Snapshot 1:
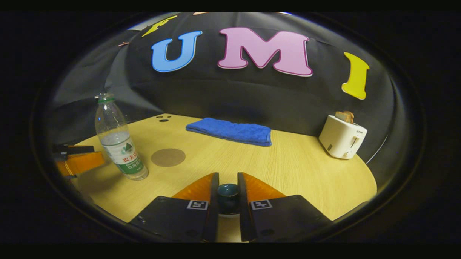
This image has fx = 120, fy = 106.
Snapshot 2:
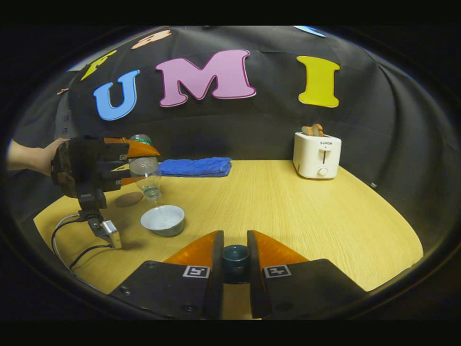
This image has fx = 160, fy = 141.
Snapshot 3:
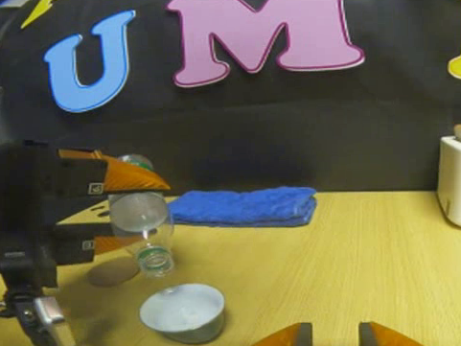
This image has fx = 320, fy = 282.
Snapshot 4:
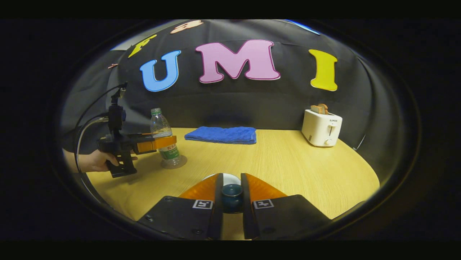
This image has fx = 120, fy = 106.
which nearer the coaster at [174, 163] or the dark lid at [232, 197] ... the dark lid
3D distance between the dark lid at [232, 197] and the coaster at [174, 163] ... 30 centimetres
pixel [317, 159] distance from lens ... 31 centimetres
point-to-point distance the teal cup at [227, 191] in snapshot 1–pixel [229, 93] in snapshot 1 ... 48 centimetres
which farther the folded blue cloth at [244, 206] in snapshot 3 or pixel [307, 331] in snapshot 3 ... the folded blue cloth at [244, 206] in snapshot 3
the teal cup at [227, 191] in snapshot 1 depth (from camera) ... 10 centimetres
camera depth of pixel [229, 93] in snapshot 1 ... 51 centimetres
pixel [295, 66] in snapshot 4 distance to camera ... 38 centimetres
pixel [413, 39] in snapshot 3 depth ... 44 centimetres
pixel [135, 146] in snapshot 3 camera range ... 74 centimetres
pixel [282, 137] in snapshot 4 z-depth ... 50 centimetres
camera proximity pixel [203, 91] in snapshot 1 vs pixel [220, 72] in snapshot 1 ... pixel [220, 72] in snapshot 1
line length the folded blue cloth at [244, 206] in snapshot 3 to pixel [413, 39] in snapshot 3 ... 48 centimetres
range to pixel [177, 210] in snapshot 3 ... 62 centimetres
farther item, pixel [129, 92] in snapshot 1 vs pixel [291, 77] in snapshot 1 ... pixel [129, 92] in snapshot 1
